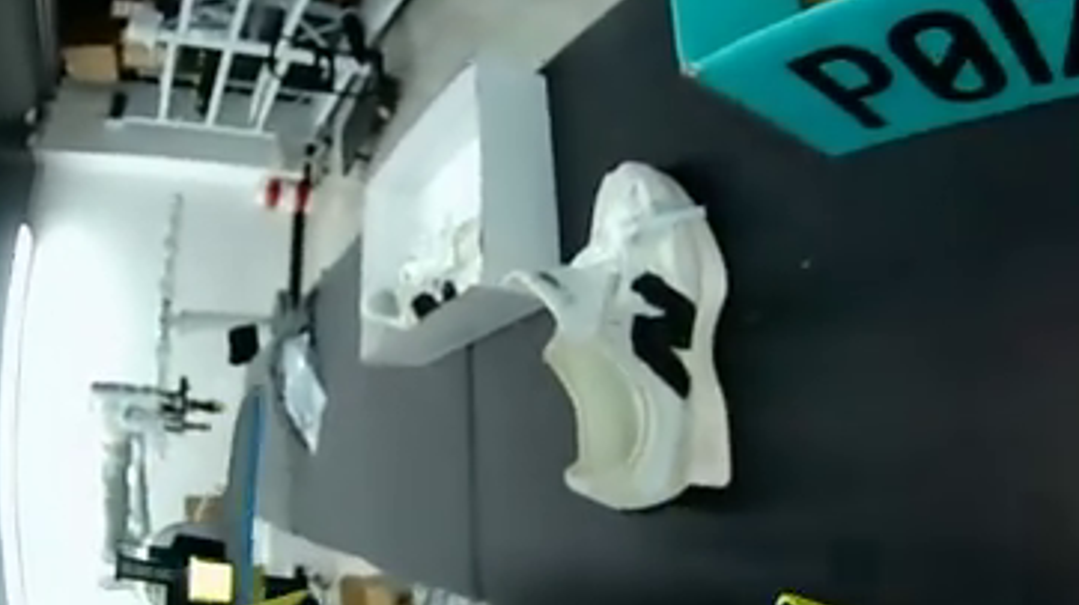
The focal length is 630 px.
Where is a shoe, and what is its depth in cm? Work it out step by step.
Pixel: (636, 305)
Endpoints: (545, 361), (720, 312)
Span in pixels = √((720 - 545)² + (361 - 312)²) = 182 px
Actual span ≈ 14.4 cm
Distance from the camera = focal length · actual span / span in pixels = 630 · 14.4 / 182 = 49.8 cm
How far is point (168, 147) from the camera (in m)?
4.156
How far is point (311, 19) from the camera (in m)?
3.735
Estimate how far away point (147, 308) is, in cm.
401.7
